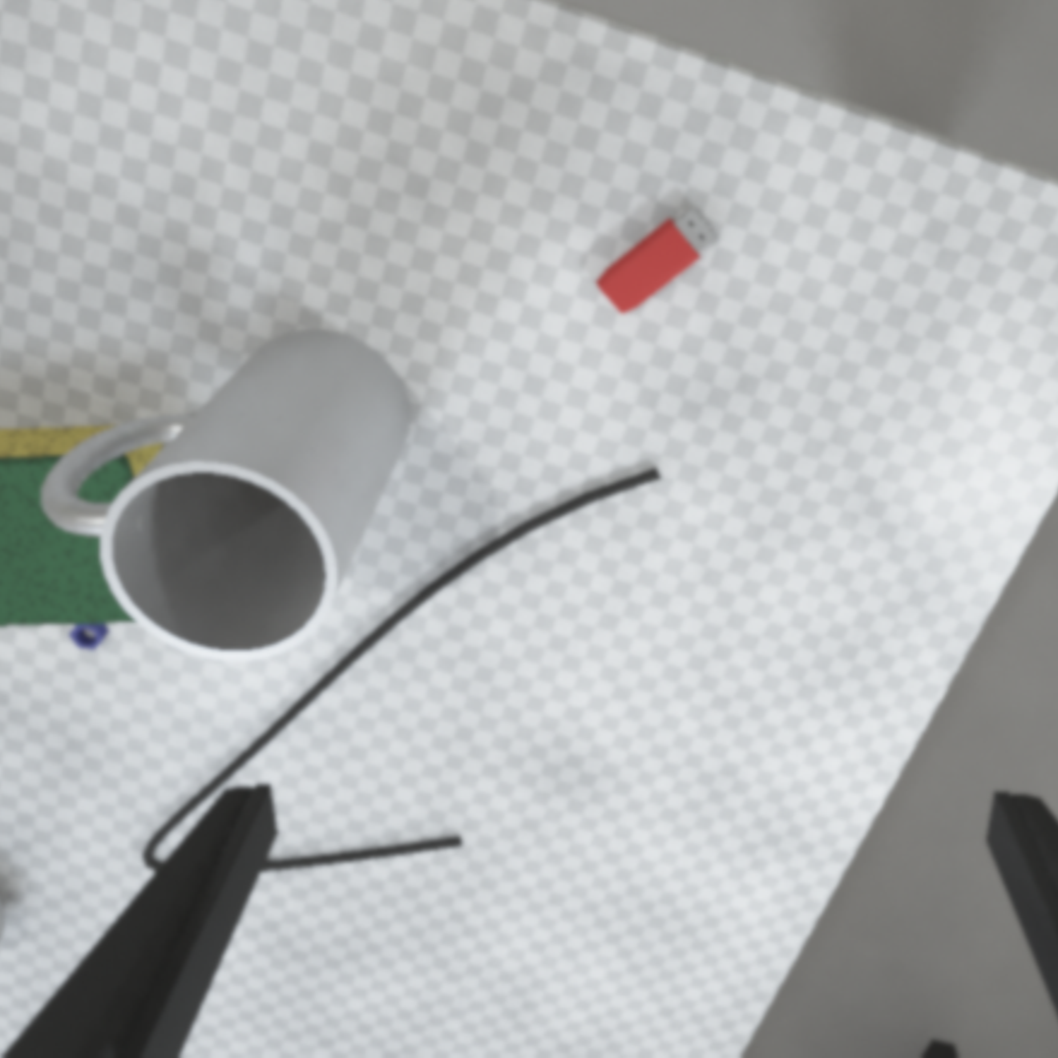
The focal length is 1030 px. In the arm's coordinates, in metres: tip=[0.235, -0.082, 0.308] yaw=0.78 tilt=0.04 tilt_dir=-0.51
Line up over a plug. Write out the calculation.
Plug: pixel (655, 260)
Where the gripper would land: (631, 201)
Error right in the picture ≈ 0.009 m
Error up in the picture ≈ -0.019 m
Picture right, in the arm's axes = (cos(yaw), sin(yaw)) = (cos(0.78), sin(0.78)) = (0.711, 0.703)
Picture up, in the arm's axes = (-sin(yaw), cos(yaw)) = (-0.703, 0.711)
Move = error right * picture right + error up * picture up = 0.009 * (0.711, 0.703) + (-0.019) * (-0.703, 0.711) = (0.020, -0.007) m
Target = tip + move = (0.235, -0.082) + (0.020, -0.007) = (0.255, -0.089) m
Length of the move = sqrt(0.020^2 + (-0.007)^2) = 0.021 m
Lined up before moving (within 0.02 m)? 0.021 >= 0.02, so no
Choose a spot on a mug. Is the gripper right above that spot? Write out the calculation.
Mug: pixel (227, 530)
Where the gripper would land: (631, 201)
Error right in the picture ≈ -0.142 m
Error up in the picture ≈ -0.106 m
Picture right, in the arm's axes = (cos(yaw), sin(yaw)) = (cos(0.78), sin(0.78)) = (0.711, 0.703)
Picture up, in the arm's axes = (-sin(yaw), cos(yaw)) = (-0.703, 0.711)
Move = error right * picture right + error up * picture up = -0.142 * (0.711, 0.703) + (-0.106) * (-0.703, 0.711) = (-0.026, -0.175) m
Target = tip + move = (0.235, -0.082) + (-0.026, -0.175) = (0.209, -0.257) m
Length of the move = sqrt((-0.026)^2 + (-0.175)^2) = 0.177 m
Lined up (within 0.02 m)? 0.177 >= 0.02, so no
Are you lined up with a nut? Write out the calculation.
Nut: pixel (85, 638)
Where the gripper would land: (631, 201)
Error right in the picture ≈ -0.233 m
Error up in the picture ≈ -0.191 m
Picture right, in the arm's axes = (cos(yaw), sin(yaw)) = (cos(0.78), sin(0.78)) = (0.711, 0.703)
Picture up, in the arm's axes = (-sin(yaw), cos(yaw)) = (-0.703, 0.711)
Move = error right * picture right + error up * picture up = -0.233 * (0.711, 0.703) + (-0.191) * (-0.703, 0.711) = (-0.031, -0.300) m
Target = tip + move = (0.235, -0.082) + (-0.031, -0.300) = (0.204, -0.382) m
Length of the move = sqrt((-0.031)^2 + (-0.300)^2) = 0.302 m
Lined up (within 0.02 m)? 0.302 >= 0.02, so no
